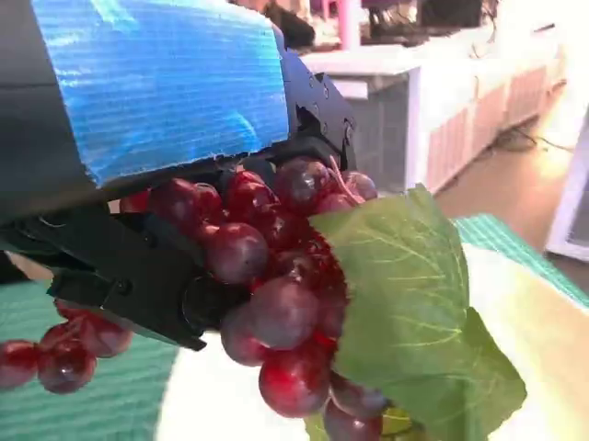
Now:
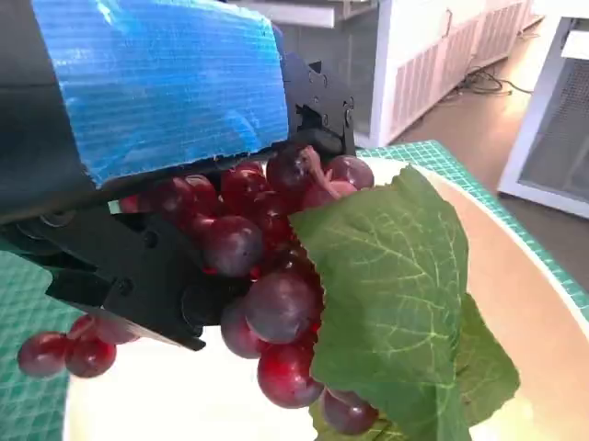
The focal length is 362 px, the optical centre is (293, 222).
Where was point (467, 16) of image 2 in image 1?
[493, 81]
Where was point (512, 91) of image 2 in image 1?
[547, 148]
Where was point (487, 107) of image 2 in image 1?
[522, 164]
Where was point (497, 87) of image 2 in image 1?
[531, 144]
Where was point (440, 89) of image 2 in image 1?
[473, 149]
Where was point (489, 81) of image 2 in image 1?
[522, 139]
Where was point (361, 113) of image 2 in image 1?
[393, 175]
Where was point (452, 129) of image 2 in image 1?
[488, 187]
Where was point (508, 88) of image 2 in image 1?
[542, 145]
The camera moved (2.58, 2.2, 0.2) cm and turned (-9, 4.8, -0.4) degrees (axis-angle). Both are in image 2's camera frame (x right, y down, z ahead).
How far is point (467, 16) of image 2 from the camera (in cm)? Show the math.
Match in image 1: (493, 81)
Lens distortion: small
With the camera's turn undone = (493, 81) rotated by (9, -4.8, 0.4) degrees = (470, 20)
Disparity in y = 20 - 16 = 4 px, too small to triangulate
Depth ≈ 193.4 cm
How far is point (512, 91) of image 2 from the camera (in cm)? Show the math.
Match in image 1: (547, 148)
Lens distortion: small
With the camera's turn undone = (547, 148) rotated by (9, -4.8, 0.4) degrees = (515, 94)
Disparity in x = 515 - 512 = 3 px, too small to triangulate
Depth ≈ 223.9 cm
